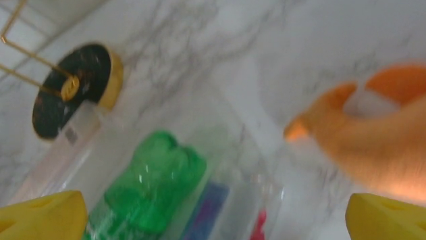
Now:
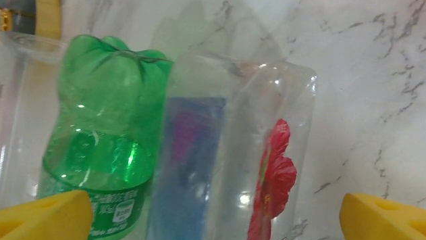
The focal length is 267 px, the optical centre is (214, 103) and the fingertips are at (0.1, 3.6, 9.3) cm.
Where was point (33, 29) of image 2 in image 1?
[97, 99]
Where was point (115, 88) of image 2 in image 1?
[173, 165]
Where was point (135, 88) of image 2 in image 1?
[184, 168]
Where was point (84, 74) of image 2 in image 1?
[157, 152]
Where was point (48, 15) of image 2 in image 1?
[110, 94]
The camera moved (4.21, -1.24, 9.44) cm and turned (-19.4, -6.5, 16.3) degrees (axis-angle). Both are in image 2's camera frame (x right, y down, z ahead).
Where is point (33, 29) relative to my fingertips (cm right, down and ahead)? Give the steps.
In image 1: (97, 99)
Lens distortion: small
With the camera's turn undone = (97, 99) rotated by (19.4, 6.5, -16.3) degrees = (118, 38)
Shift in x = 118 − 33 = 85 px
Pixels from centre = 118 − 214 = -96 px
Depth = (focal length × move right − pixels from centre × move ahead) ÷ shift = (267 × 4.21 − (-96) × 9.44) ÷ 85 = (1124.07 − (-906.24)) ÷ 85 = 2030.31 ÷ 85 = 23.9 cm
Right of the camera ≈ -16.4 cm
Down from the camera ≈ -6.7 cm
From the fingertips = (right, down, depth) − fingertips = (-16.4, -6.7, 23.9) − (0.1, 3.6, 9.3) = (-16.5, -10.3, 14.6) cm
Is that point where the fingertips would close? no
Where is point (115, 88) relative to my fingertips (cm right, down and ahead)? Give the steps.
In image 1: (173, 165)
Lens distortion: small
With the camera's turn undone = (173, 165) rotated by (19.4, 6.5, -16.3) degrees = (210, 79)
Shift in x = 210 − 115 = 95 px
Pixels from centre = 210 − 214 = -4 px
Depth = (focal length × move right − pixels from centre × move ahead) ÷ shift = (267 × 4.21 − (-4) × 9.44) ÷ 95 = (1124.07 − (-37.76)) ÷ 95 = 1161.83 ÷ 95 = 12.2 cm
Right of the camera = (x − centre x) × depth ÷ focal length = (115 − 214) × 12.2 ÷ 267 = -4.5 cm
Down from the camera = (y − centre y) × depth ÷ focal length = (88 − 103) × 12.2 ÷ 267 = -0.7 cm
From the fingertips = (right, down, depth) − fingertips = (-4.5, -0.7, 12.2) − (0.1, 3.6, 9.3) = (-4.6, -4.3, 2.9) cm
Is that point where the fingertips would close? no
